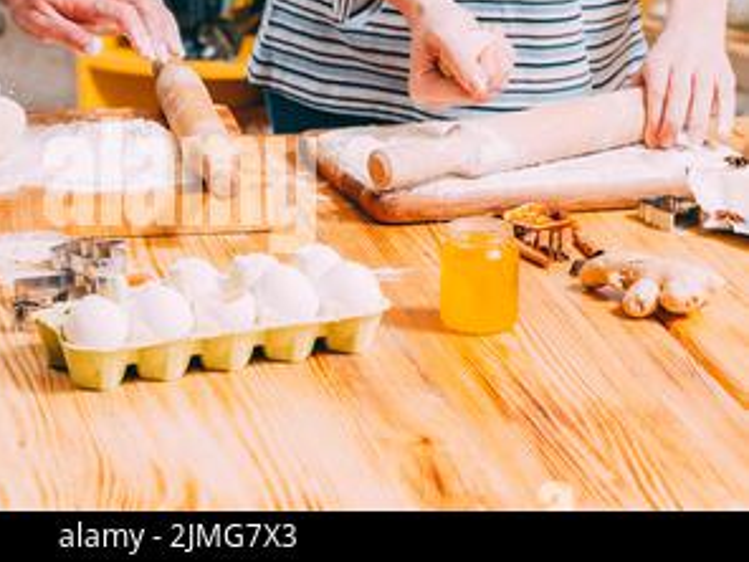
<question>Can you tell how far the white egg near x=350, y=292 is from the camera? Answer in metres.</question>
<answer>1.956 metres from the camera.</answer>
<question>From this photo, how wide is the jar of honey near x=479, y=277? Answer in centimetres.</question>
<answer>About 5.5 centimetres, judging by the image.</answer>
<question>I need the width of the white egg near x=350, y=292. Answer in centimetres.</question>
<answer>I'd put it at 4.3 centimetres.</answer>
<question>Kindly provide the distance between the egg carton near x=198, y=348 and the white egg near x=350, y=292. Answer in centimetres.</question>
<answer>The distance is about 11.7 centimetres.</answer>
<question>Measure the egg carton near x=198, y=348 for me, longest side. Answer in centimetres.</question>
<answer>I'd guess 22.9 centimetres.</answer>
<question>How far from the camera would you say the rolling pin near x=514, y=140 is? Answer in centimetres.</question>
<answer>It's about 229.3 centimetres away.</answer>
